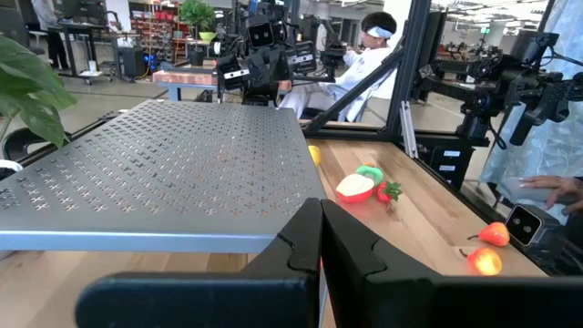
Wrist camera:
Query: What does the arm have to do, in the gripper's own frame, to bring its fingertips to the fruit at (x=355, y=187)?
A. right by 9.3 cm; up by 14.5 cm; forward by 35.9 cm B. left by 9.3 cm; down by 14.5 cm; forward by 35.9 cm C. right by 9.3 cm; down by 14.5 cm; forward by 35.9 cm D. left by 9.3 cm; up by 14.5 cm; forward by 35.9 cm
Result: C.
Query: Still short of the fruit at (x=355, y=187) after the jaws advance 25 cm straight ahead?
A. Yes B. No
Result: A.
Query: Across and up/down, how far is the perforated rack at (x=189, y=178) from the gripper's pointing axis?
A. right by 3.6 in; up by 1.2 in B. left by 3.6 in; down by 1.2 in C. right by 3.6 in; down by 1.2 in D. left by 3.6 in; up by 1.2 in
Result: B.
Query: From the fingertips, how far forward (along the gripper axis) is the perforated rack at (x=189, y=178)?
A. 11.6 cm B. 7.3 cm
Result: A.
